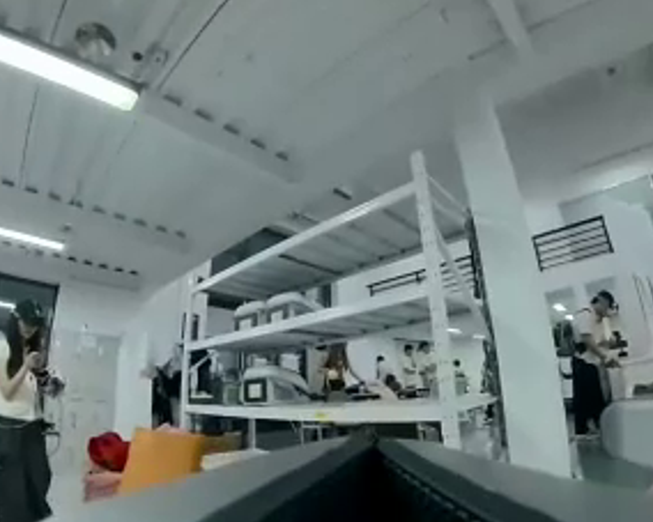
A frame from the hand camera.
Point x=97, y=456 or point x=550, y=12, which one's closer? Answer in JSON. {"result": "point x=550, y=12"}
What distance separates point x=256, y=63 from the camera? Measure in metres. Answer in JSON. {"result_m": 1.91}
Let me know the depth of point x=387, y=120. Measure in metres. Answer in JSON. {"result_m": 2.33}
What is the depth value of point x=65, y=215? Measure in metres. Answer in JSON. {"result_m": 3.42}
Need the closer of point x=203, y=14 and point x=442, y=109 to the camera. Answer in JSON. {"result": "point x=203, y=14"}
